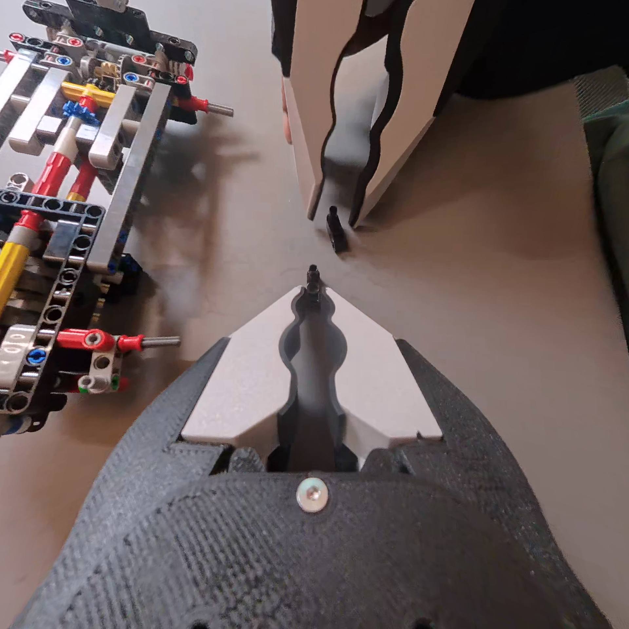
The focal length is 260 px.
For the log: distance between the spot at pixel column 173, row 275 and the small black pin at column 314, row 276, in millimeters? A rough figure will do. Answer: 86mm
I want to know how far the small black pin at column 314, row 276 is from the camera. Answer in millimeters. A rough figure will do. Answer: 150mm
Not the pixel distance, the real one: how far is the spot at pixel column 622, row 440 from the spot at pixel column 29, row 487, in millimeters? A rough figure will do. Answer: 300mm
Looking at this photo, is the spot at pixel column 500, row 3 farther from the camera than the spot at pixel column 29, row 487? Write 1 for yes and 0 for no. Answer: 0
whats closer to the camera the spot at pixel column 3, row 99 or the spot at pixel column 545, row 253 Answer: The spot at pixel column 3, row 99
